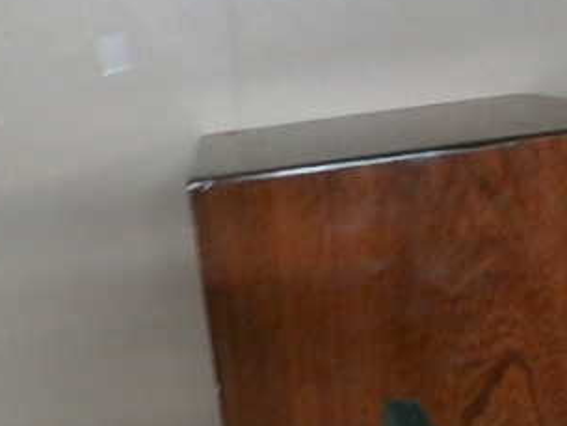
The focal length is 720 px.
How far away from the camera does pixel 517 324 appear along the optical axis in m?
0.395

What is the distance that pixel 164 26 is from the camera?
0.546 m

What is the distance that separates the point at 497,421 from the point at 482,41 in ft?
0.977

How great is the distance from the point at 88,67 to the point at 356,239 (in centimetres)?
28.4

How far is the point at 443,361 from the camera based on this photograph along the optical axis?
15.59 inches

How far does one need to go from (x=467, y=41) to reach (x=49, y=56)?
1.078ft

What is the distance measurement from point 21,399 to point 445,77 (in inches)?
17.10

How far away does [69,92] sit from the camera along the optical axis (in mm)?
550

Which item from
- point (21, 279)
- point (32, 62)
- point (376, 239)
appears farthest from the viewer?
point (21, 279)

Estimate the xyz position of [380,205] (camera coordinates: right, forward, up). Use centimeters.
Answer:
(4.8, 37.4, 0.5)

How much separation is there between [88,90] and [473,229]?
0.320 meters

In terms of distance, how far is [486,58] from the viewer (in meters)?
0.574

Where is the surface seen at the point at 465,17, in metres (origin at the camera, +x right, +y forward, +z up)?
(0.142, 0.565, 0.153)

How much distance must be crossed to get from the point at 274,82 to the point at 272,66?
13mm

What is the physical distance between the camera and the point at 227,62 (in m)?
0.556

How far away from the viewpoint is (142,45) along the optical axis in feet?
1.796

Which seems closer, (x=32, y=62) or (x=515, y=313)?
(x=515, y=313)

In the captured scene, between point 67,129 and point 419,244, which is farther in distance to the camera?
point 67,129

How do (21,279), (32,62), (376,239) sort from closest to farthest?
(376,239)
(32,62)
(21,279)

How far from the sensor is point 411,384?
0.397 m

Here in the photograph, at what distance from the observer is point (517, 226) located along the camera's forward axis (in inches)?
15.10

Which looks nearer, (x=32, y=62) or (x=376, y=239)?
(x=376, y=239)

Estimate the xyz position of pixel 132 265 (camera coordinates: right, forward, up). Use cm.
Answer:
(-12.3, 58.3, -4.2)
